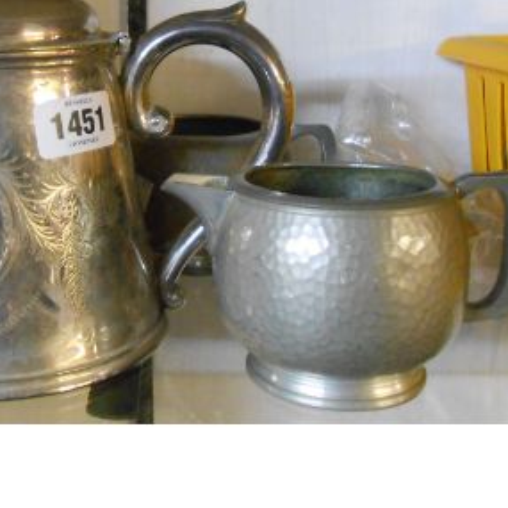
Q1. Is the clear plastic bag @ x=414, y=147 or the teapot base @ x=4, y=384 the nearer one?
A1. The teapot base

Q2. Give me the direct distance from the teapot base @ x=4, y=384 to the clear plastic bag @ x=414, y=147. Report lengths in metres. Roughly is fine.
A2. 0.27 m

